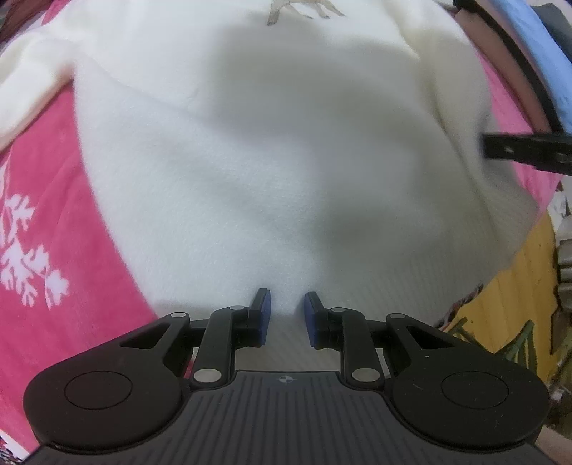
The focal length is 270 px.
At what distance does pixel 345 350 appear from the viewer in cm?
7.2

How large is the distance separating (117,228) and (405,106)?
21.7 cm

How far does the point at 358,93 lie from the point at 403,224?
0.10 meters

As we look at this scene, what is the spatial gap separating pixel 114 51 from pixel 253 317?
22.9cm

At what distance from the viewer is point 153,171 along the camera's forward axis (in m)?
0.13

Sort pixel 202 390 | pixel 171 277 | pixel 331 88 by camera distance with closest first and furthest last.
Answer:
1. pixel 202 390
2. pixel 171 277
3. pixel 331 88

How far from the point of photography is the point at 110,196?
125 millimetres

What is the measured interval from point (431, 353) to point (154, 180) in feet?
0.49

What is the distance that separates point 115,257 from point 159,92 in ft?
0.36

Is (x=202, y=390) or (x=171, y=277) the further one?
(x=171, y=277)

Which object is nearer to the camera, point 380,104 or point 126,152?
point 126,152

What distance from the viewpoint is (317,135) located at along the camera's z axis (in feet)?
0.53

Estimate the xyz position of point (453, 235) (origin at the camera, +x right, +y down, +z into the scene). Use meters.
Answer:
(0.110, 0.001, 0.157)

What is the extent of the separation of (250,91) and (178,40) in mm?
85

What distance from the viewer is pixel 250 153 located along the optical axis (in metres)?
0.14

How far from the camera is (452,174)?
0.564ft

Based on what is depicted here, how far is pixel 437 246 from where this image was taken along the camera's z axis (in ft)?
0.51

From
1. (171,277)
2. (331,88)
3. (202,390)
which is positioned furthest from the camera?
(331,88)

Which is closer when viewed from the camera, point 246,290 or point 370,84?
point 246,290

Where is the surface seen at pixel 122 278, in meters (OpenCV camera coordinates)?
(-0.098, 0.026, 0.130)

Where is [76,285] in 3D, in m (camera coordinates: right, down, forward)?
(-0.135, 0.032, 0.124)

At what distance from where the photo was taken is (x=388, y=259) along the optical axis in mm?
148

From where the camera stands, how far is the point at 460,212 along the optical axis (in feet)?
0.55
